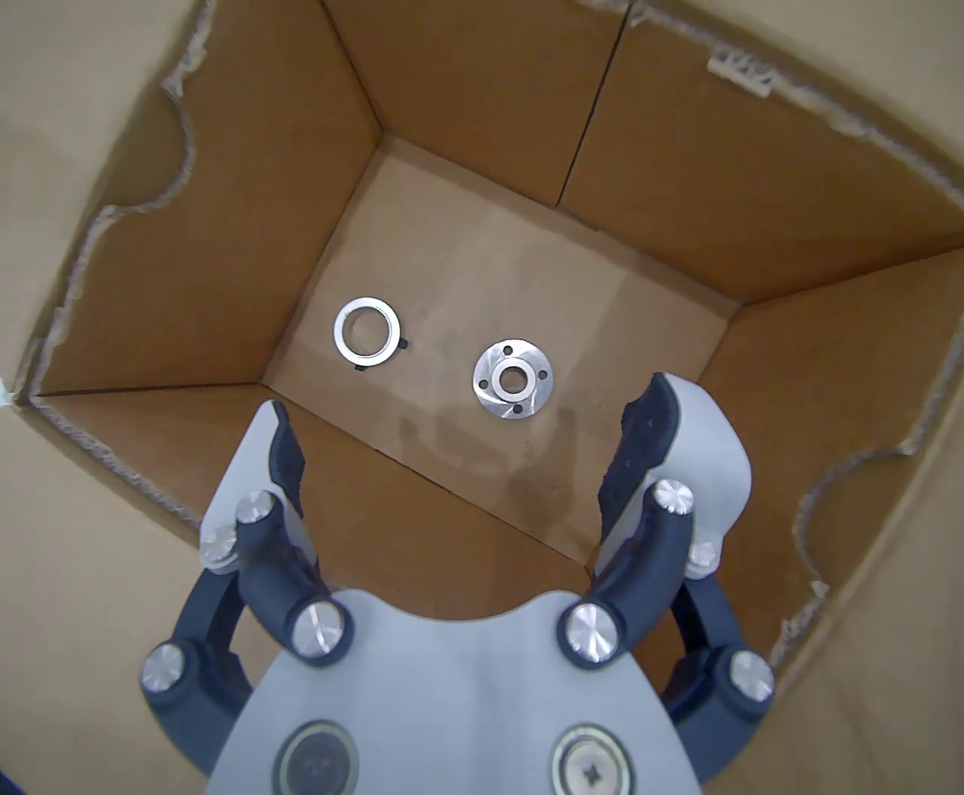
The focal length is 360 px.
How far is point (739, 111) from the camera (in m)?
0.120
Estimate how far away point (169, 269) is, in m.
0.166
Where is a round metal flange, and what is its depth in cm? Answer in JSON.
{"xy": [510, 354], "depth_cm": 25.7}
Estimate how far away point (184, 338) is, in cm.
19.4
